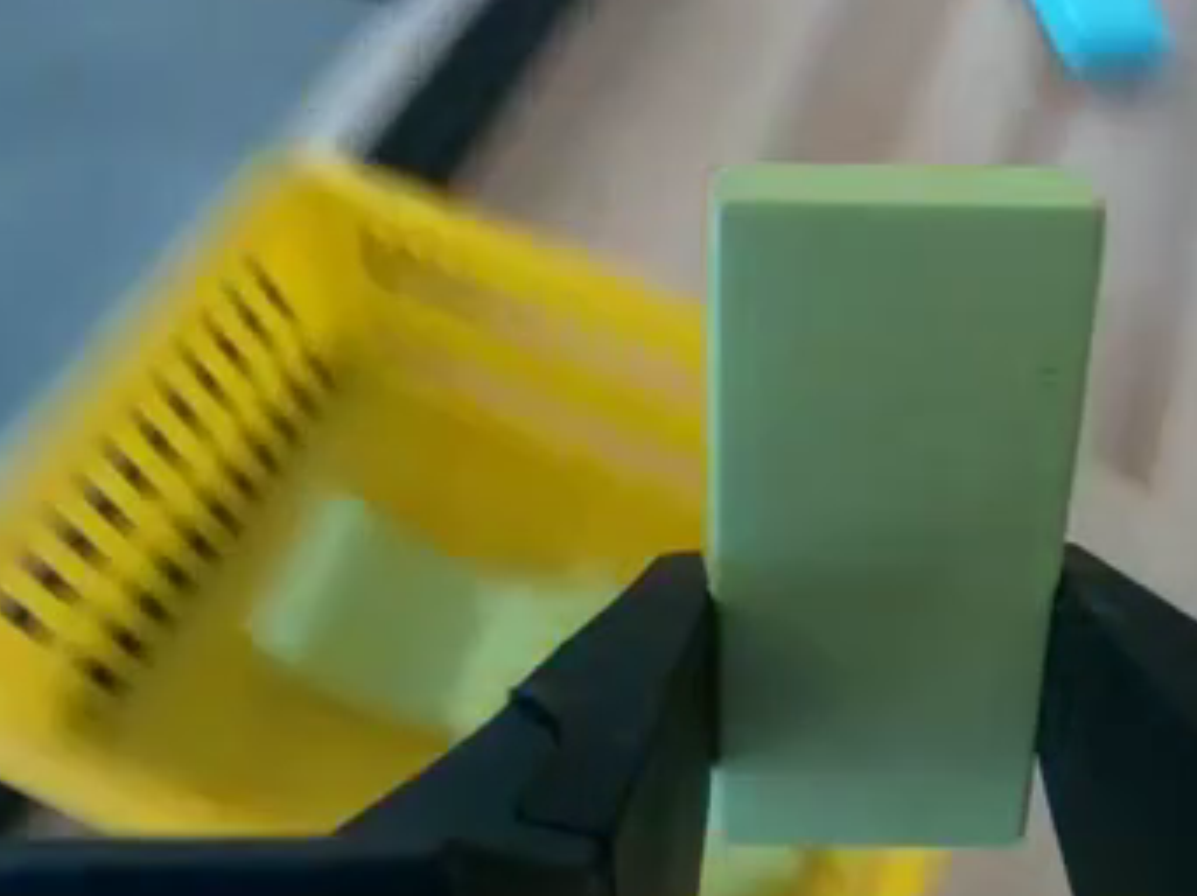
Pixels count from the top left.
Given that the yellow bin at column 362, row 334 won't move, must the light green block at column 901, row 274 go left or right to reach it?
Left.
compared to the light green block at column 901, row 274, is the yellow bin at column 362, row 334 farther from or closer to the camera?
Farther.
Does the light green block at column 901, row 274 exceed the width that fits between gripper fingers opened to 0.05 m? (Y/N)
N.
